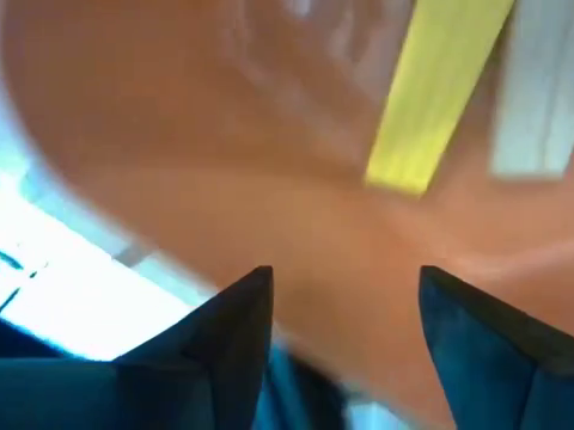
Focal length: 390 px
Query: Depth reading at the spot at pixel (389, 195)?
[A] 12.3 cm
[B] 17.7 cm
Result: [B] 17.7 cm
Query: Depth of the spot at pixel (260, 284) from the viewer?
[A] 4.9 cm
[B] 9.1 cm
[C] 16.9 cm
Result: [B] 9.1 cm
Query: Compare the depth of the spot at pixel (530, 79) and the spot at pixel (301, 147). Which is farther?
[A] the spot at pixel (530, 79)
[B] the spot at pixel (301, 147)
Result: [B] the spot at pixel (301, 147)
